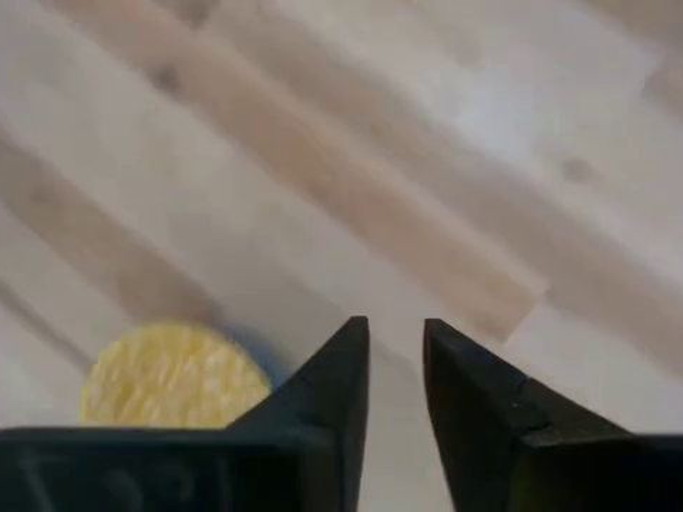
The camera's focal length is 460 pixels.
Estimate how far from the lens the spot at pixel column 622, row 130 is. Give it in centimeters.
24.2 cm
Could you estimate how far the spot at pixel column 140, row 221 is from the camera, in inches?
12.1 in
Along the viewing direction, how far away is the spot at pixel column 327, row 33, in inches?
10.8 in
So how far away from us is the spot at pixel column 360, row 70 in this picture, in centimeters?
27.2 cm
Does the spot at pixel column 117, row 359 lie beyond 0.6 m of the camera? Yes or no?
no
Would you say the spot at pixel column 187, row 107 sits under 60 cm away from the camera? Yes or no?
yes
